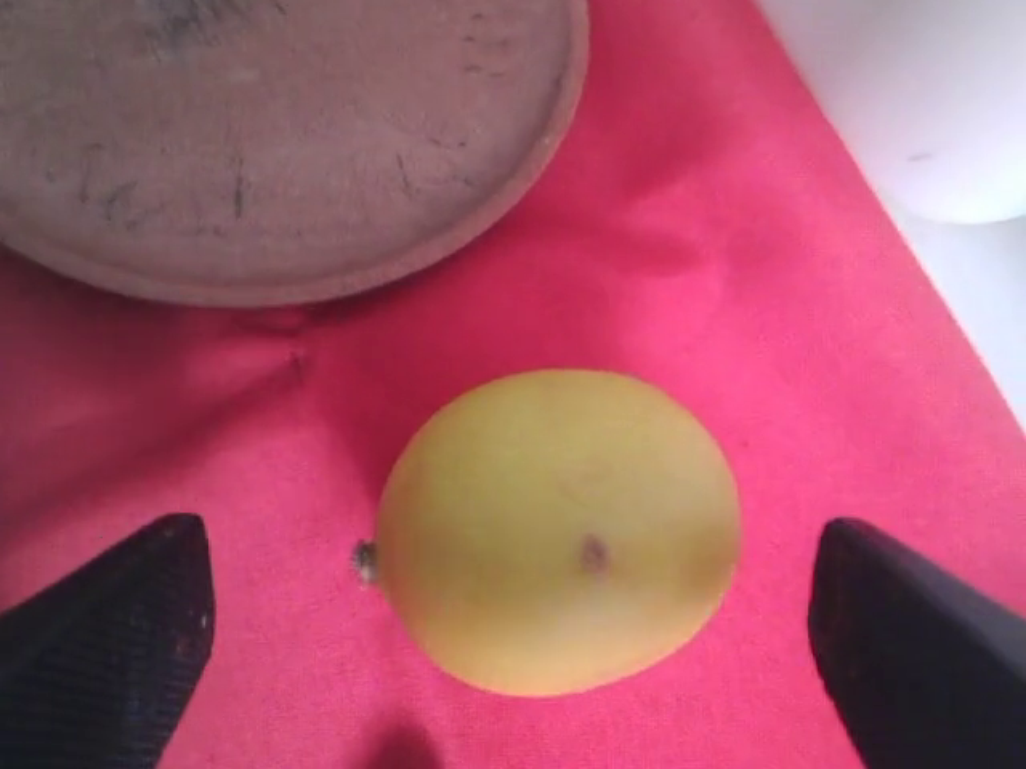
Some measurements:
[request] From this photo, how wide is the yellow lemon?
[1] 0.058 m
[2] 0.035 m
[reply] [1]
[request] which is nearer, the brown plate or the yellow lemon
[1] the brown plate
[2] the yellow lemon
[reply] [2]
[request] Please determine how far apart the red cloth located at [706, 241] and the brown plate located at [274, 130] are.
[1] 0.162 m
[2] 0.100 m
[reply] [2]
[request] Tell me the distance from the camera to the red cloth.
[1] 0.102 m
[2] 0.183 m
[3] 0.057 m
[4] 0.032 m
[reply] [2]
